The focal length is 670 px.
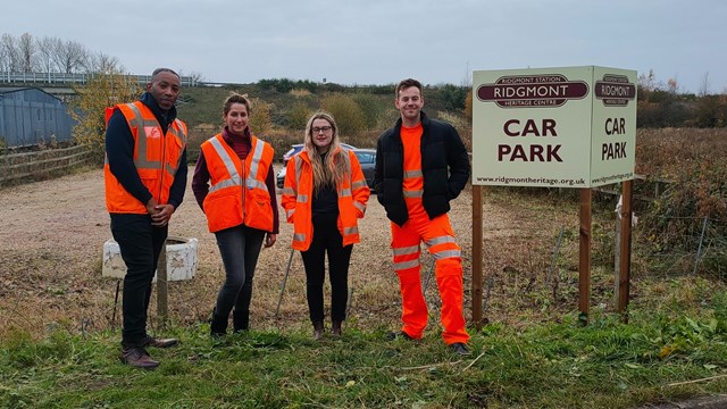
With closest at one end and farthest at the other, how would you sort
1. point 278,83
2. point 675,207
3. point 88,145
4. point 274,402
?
point 274,402 → point 675,207 → point 88,145 → point 278,83

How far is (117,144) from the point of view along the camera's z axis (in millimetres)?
4129

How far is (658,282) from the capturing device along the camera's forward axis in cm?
789

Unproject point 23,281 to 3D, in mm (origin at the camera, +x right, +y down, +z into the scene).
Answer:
(-4348, 980, 8578)

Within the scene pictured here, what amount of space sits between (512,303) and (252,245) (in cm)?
348

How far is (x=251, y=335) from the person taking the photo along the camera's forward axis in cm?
469

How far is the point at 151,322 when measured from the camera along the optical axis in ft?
19.2

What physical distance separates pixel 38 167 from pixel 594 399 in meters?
24.4

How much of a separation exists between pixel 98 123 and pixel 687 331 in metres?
30.0

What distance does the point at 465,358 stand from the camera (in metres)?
4.24

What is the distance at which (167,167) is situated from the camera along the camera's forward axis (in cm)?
445

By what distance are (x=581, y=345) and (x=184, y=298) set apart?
494 centimetres

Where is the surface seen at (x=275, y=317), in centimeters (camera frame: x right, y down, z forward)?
(-91, 117, 693)

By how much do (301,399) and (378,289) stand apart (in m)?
4.40

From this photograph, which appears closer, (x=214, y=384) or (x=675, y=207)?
(x=214, y=384)

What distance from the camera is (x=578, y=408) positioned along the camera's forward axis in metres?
3.49

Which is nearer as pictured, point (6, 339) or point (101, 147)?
point (6, 339)

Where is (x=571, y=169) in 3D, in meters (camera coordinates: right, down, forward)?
(1.55, -0.26, 4.99)

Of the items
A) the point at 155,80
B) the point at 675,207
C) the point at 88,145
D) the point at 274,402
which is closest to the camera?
the point at 274,402

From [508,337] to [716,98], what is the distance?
3497 centimetres

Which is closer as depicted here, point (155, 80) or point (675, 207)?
point (155, 80)

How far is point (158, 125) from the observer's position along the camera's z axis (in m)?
4.36

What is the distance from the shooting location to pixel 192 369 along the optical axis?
402cm
